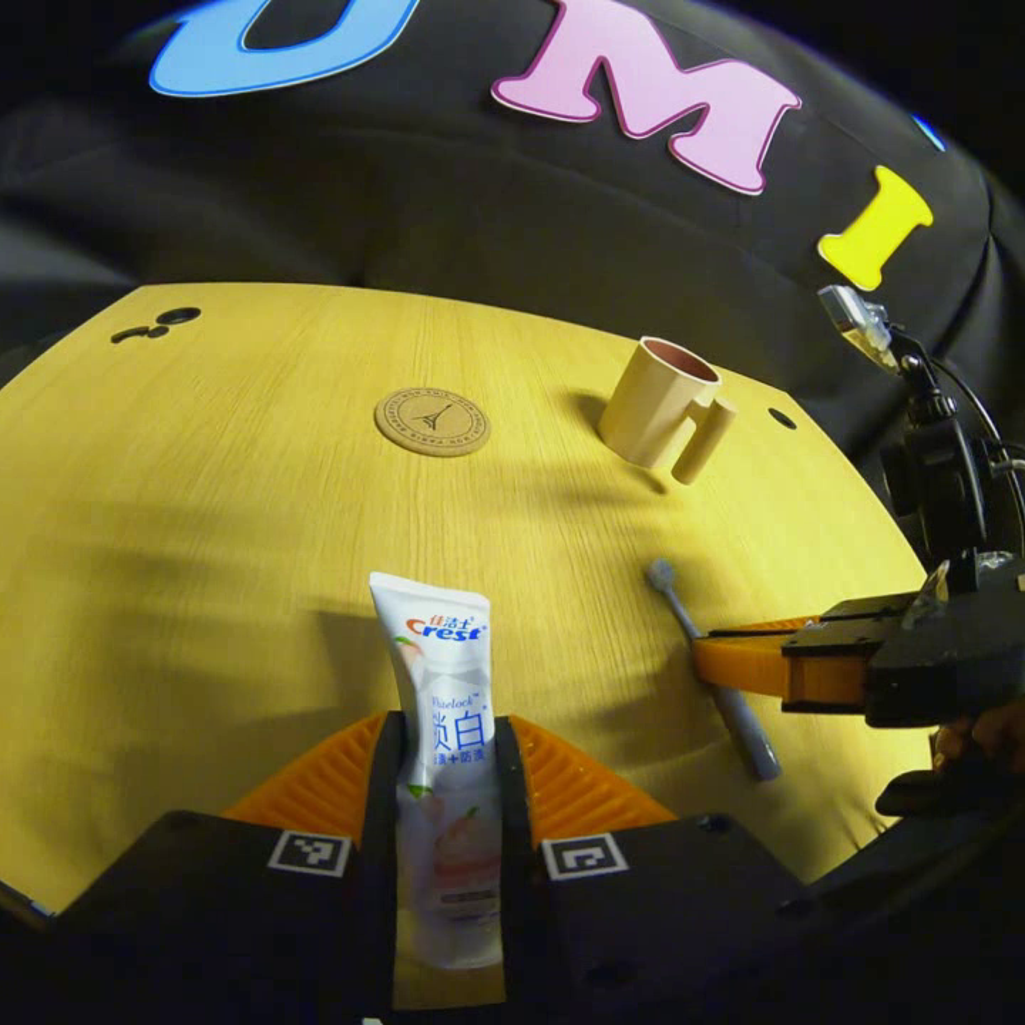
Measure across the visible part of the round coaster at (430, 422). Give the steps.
Actual size ≈ 8.8 cm
Edge pixels: (375, 422), (489, 422)
Size in pixels = 489 - 375 = 114 px
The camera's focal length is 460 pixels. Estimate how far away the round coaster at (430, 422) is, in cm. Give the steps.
Depth = focal length · actual size / size in pixels = 460 · 8.8 / 114 = 35.5 cm
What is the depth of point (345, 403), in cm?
33.3
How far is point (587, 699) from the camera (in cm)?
20.9
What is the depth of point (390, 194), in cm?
37.7
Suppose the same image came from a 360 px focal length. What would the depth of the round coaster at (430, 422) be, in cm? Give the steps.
Depth = focal length · actual size / size in pixels = 360 · 8.8 / 114 = 27.8 cm
